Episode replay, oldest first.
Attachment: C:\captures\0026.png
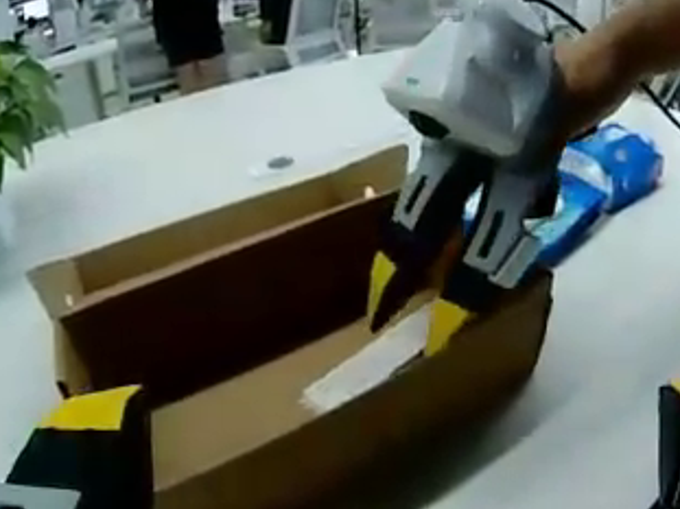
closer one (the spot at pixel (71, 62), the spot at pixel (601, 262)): spot at pixel (601, 262)
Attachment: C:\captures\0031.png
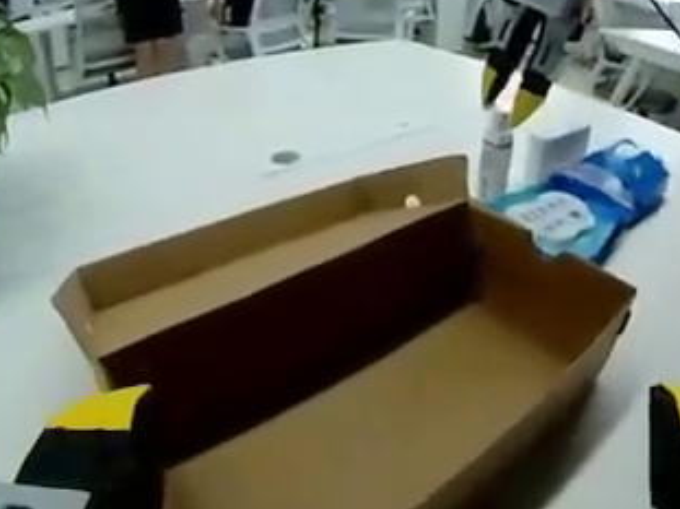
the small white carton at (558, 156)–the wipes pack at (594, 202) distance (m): 0.112
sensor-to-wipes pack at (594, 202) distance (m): 0.451
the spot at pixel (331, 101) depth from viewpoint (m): 0.798
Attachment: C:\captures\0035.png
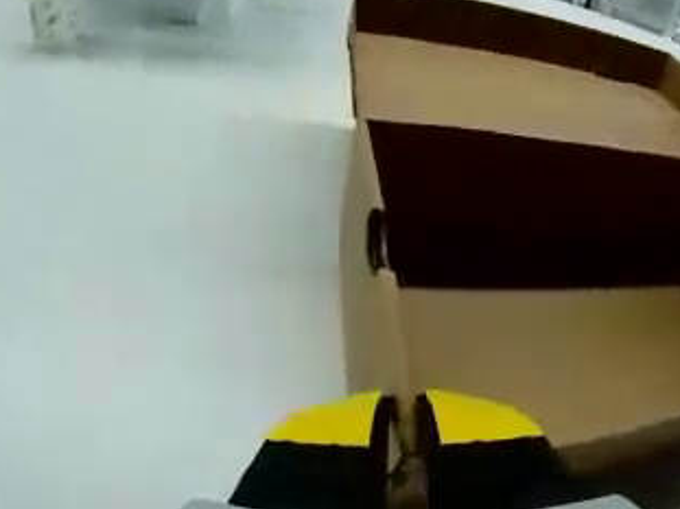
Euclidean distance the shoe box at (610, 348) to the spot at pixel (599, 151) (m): 0.112
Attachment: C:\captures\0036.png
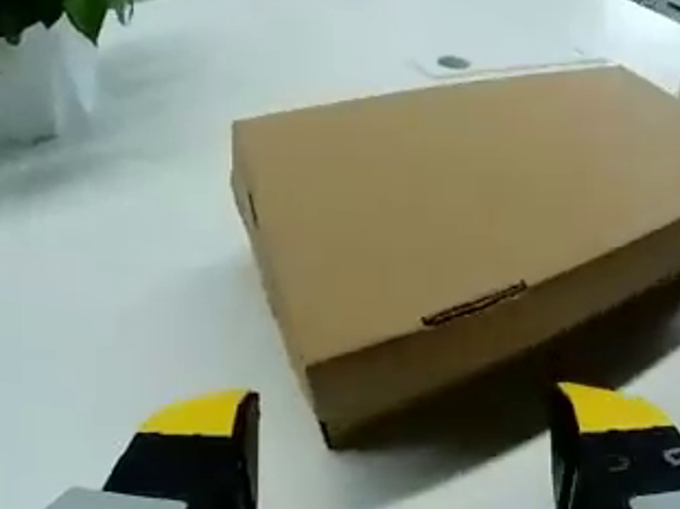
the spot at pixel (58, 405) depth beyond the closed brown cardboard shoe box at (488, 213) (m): 0.040
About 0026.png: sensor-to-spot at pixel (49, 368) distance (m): 0.355
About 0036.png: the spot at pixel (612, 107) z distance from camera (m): 0.240
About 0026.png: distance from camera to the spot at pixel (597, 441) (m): 0.245
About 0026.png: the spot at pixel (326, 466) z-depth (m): 0.223
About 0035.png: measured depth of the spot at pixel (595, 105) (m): 0.257
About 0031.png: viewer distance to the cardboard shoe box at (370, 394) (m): 0.312
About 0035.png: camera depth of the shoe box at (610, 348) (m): 0.226
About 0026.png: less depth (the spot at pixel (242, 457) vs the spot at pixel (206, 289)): spot at pixel (242, 457)
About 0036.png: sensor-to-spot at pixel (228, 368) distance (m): 0.240
